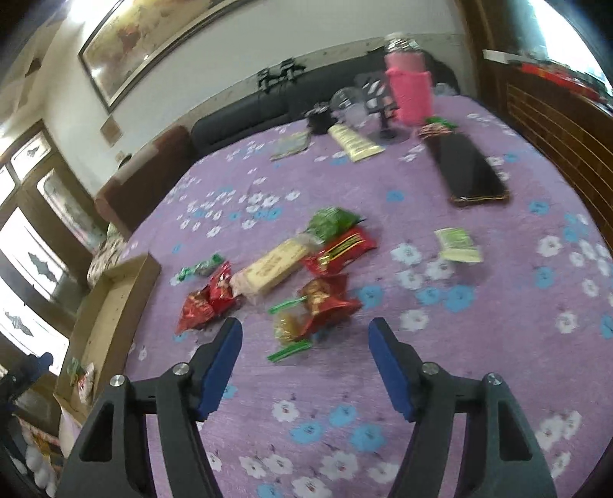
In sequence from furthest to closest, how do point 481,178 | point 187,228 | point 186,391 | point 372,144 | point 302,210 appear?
point 187,228, point 372,144, point 302,210, point 481,178, point 186,391

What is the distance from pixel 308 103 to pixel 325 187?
47.33 inches

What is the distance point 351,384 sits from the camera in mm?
146

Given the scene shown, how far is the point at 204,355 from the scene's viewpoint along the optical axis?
8.4 centimetres

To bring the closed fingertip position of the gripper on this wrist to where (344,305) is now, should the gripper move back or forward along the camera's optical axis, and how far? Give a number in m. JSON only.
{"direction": "forward", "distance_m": 0.027}

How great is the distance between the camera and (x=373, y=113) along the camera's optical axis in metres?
0.331

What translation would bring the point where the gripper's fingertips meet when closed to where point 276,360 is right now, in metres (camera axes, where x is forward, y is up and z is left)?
(0.049, -0.045, 0.025)

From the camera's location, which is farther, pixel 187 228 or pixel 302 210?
pixel 187 228

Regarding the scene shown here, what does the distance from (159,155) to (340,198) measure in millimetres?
1668

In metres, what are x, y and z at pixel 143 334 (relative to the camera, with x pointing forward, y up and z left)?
(0.258, -0.104, 0.224)

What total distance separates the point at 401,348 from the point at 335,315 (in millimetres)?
73

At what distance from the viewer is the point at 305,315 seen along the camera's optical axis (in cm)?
18.0

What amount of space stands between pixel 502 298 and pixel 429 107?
365 mm

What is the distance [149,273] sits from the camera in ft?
1.045

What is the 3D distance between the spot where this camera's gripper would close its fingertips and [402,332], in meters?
0.077

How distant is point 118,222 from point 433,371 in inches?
63.69

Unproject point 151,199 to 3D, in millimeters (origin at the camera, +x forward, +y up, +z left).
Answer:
(1312, 407, 1040)

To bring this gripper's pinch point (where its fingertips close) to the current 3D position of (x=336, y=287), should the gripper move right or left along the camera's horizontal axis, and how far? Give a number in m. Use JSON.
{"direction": "right", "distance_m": 0.023}

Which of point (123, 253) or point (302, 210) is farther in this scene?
point (123, 253)

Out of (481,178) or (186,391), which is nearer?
(186,391)

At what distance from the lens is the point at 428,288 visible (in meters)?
0.170

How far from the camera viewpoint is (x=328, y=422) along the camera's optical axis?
13.1 centimetres

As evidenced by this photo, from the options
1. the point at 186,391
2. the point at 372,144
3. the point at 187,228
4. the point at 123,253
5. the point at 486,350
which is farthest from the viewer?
the point at 123,253

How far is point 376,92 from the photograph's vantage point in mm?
311

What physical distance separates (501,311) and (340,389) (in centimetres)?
13.4

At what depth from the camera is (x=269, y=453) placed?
125 millimetres

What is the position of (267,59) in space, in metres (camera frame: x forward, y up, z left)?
(1.164, 1.369, 0.257)
